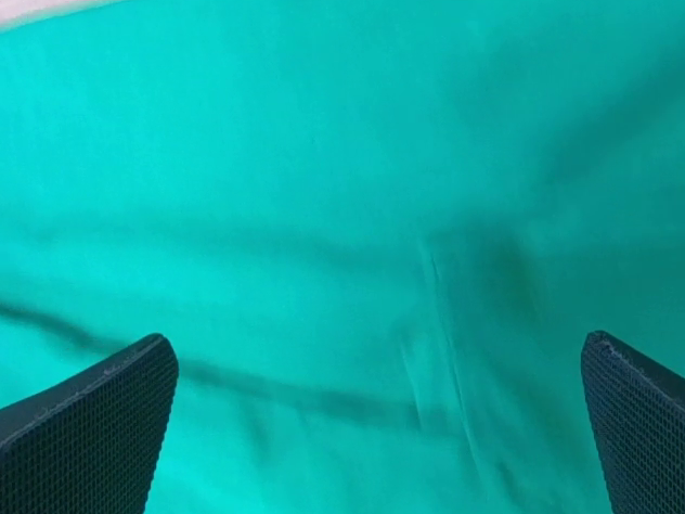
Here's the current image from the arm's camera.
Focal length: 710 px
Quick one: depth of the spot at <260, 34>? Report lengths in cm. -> 25.4cm.
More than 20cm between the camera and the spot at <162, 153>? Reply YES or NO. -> YES.
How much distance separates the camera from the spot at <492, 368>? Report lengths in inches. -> 9.0in.
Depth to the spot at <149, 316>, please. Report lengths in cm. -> 31.8cm.
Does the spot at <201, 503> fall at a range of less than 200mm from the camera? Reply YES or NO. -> NO.
